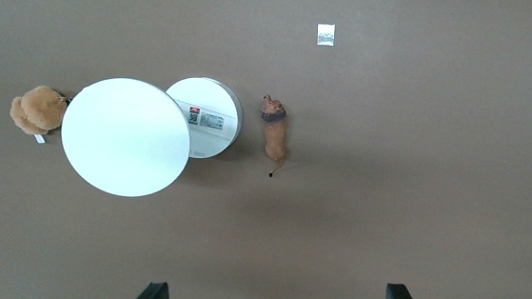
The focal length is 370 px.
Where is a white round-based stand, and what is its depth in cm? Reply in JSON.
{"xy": [126, 139], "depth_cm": 35.4}
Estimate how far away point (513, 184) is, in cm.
57.4
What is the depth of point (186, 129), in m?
0.358
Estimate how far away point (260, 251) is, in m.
0.609
